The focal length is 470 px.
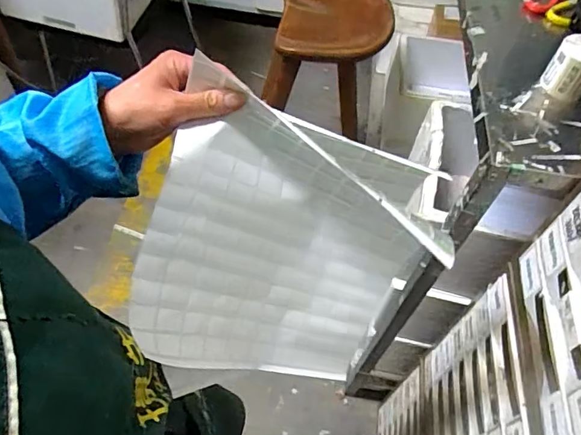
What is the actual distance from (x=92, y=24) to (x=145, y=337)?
1.445m

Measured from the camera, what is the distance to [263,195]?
441 millimetres

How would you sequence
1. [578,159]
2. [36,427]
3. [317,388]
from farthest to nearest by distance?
[317,388], [578,159], [36,427]

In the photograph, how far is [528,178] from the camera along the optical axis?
0.572 m

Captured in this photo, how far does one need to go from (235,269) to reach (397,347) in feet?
2.789

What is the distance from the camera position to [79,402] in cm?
25.0

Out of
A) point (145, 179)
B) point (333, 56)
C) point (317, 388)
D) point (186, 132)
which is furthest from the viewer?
point (145, 179)

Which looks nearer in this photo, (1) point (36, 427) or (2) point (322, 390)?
(1) point (36, 427)

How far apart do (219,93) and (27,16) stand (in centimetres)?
152.9

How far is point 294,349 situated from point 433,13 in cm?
164.8

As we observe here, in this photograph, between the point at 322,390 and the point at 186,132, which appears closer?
the point at 186,132

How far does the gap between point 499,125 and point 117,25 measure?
130.6 cm

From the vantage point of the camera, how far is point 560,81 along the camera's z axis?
0.637 metres

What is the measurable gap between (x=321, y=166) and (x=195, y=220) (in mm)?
137

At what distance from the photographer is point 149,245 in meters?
0.382

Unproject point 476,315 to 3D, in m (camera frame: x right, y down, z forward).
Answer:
(0.301, 0.158, 0.771)

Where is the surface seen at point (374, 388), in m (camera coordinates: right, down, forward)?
(0.231, 0.471, 1.302)

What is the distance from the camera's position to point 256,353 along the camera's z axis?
0.467 metres

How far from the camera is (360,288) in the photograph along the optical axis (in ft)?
1.712

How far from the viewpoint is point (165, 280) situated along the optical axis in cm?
39.3

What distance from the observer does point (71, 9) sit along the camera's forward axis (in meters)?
1.486

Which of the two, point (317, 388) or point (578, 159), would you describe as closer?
point (578, 159)

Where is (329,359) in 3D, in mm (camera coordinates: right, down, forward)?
(43, 158, 525)
